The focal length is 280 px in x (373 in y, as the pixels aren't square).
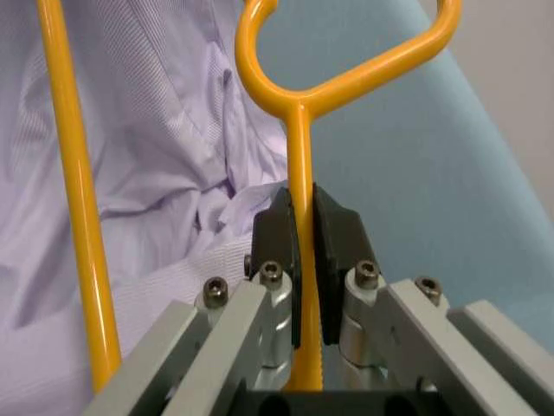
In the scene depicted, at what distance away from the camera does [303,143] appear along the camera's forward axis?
5.08 inches

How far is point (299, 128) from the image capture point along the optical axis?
0.427ft

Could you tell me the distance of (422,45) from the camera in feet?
0.46

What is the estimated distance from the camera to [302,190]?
0.12m

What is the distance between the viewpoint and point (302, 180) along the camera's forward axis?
0.13m

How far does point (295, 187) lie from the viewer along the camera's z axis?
12.7 cm

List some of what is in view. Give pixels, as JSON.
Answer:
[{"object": "hanger", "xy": [299, 147]}]

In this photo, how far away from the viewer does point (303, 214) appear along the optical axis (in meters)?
0.12
